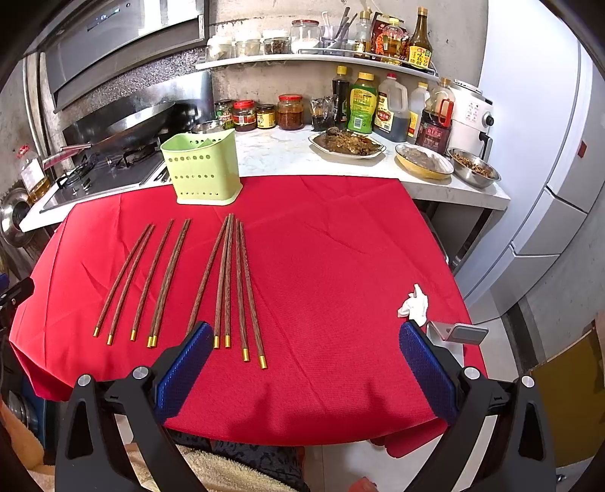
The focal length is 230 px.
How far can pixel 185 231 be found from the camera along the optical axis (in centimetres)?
37.9

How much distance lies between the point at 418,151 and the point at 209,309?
667 millimetres

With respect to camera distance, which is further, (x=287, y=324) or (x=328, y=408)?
(x=287, y=324)

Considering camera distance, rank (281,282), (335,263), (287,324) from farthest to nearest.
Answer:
1. (335,263)
2. (281,282)
3. (287,324)

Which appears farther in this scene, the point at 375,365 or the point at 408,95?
the point at 408,95

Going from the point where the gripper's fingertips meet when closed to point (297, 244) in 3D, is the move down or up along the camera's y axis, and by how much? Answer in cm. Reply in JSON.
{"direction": "up", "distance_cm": 5.9}

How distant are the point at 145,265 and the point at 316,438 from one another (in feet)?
1.192

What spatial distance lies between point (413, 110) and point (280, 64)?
49.9 cm

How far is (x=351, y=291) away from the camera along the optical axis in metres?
0.315

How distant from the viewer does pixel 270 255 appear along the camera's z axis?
35.3 centimetres

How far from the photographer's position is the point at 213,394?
0.712ft

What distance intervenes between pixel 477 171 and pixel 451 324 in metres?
0.596

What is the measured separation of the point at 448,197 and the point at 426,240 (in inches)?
11.74

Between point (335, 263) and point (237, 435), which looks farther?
point (335, 263)

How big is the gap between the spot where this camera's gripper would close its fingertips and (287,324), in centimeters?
16.0

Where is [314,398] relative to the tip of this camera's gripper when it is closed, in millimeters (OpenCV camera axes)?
(9, 116, 94)

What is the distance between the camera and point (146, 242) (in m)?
0.363

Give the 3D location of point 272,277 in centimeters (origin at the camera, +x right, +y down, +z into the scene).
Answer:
(-4.6, 2.7, 32.6)

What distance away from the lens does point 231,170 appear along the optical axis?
0.411 metres

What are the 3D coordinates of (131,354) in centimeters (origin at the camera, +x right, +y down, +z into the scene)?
(-23.6, 12.9, 23.1)

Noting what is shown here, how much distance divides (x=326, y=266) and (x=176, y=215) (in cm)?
31.5

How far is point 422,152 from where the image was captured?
0.582 metres

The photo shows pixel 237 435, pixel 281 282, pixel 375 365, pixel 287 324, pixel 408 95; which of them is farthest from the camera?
pixel 408 95

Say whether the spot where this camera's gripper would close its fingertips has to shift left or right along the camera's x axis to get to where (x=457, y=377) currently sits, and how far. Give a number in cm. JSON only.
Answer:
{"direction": "right", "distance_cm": 5.4}

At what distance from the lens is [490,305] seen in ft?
3.716

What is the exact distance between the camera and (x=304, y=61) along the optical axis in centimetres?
60.1

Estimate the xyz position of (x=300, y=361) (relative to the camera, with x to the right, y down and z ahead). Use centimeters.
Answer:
(-0.5, 11.8, 25.1)
